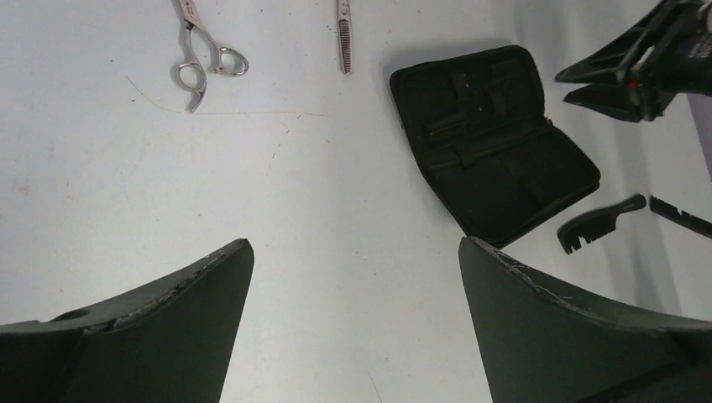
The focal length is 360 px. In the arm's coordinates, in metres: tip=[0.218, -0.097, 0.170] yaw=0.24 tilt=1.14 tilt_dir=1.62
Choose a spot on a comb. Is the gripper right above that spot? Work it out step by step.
Comb: pixel (592, 226)
Where the gripper would land: (278, 268)
Error right in the image ≈ 0.407 m
Error up in the image ≈ 0.062 m
Image right, in the arm's axes = (cos(yaw), sin(yaw)) = (cos(0.24), sin(0.24)) = (0.971, 0.238)
Image up, in the arm's axes = (-sin(yaw), cos(yaw)) = (-0.238, 0.971)
Move = error right × image right + error up × image up = 0.407 × (0.971, 0.238) + 0.062 × (-0.238, 0.971) = (0.380, 0.157) m
Goal = tip + move = (0.218, -0.097) + (0.380, 0.157) = (0.598, 0.060) m
Length of the move = √(0.380² + 0.157²) = 0.411 m
Lined up (within 0.02 m)? 0.411 ≥ 0.02, so no
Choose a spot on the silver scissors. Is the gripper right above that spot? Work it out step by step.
Silver scissors: pixel (191, 18)
Where the gripper would land: (278, 268)
Error right in the image ≈ -0.086 m
Error up in the image ≈ 0.208 m
Image right, in the arm's axes = (cos(yaw), sin(yaw)) = (cos(0.24), sin(0.24)) = (0.971, 0.238)
Image up, in the arm's axes = (-sin(yaw), cos(yaw)) = (-0.238, 0.971)
Move = error right × image right + error up × image up = -0.086 × (0.971, 0.238) + 0.208 × (-0.238, 0.971) = (-0.133, 0.181) m
Goal = tip + move = (0.218, -0.097) + (-0.133, 0.181) = (0.085, 0.084) m
Length of the move = √((-0.133)² + 0.181²) = 0.225 m
Lined up (within 0.02 m)? 0.225 ≥ 0.02, so no
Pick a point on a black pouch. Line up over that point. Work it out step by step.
Black pouch: pixel (508, 171)
Where the gripper would land: (278, 268)
Error right in the image ≈ 0.251 m
Error up in the image ≈ 0.112 m
Image right, in the arm's axes = (cos(yaw), sin(yaw)) = (cos(0.24), sin(0.24)) = (0.971, 0.238)
Image up, in the arm's axes = (-sin(yaw), cos(yaw)) = (-0.238, 0.971)
Move = error right × image right + error up × image up = 0.251 × (0.971, 0.238) + 0.112 × (-0.238, 0.971) = (0.217, 0.168) m
Goal = tip + move = (0.218, -0.097) + (0.217, 0.168) = (0.435, 0.071) m
Length of the move = √(0.217² + 0.168²) = 0.274 m
Lined up before the move (within 0.02 m)? 0.274 ≥ 0.02, so no
